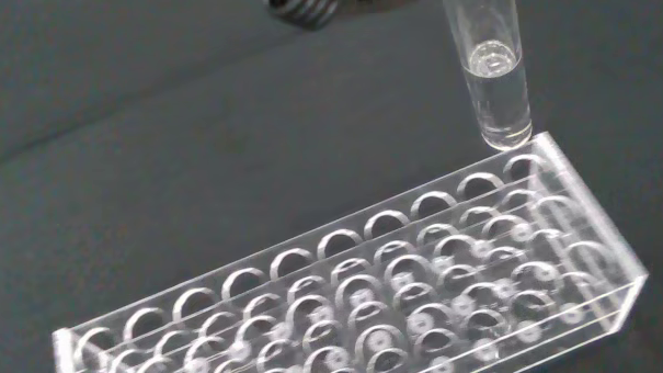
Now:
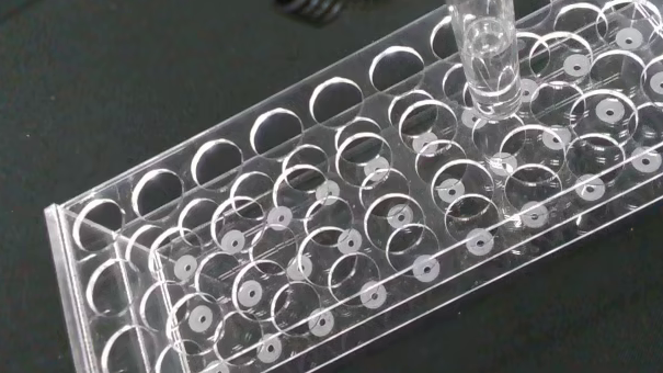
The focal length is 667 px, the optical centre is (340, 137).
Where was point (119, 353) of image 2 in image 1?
out of view
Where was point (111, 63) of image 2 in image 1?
[113, 201]
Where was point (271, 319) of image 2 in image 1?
out of view
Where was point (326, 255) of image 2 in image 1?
out of view
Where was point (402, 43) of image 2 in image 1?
[348, 226]
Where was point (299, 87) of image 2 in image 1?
[267, 253]
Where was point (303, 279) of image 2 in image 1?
out of view
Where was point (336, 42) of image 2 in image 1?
[302, 205]
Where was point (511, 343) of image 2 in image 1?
out of view
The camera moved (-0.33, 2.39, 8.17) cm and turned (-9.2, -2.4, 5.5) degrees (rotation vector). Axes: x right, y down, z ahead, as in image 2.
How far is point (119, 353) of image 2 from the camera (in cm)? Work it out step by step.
Match in image 1: out of view, so can't triangulate
Estimated depth ≈ 23.4 cm
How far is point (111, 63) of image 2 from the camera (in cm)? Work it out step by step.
Match in image 1: (113, 201)
Lens distortion: small
Corrected for the turn = (113, 201) rotated by (9.2, 2.4, -5.5) degrees = (147, 113)
Disparity in y = 113 − 63 = 50 px
Pixels from centre = 113 − 137 = -24 px
Depth = (focal length × move down − pixels from centre × move ahead) ÷ disparity = (667 × 2.39 − (-24) × 8.17) ÷ 50 = (1594.13 − (-196.08)) ÷ 50 = 1790.21 ÷ 50 = 35.8 cm
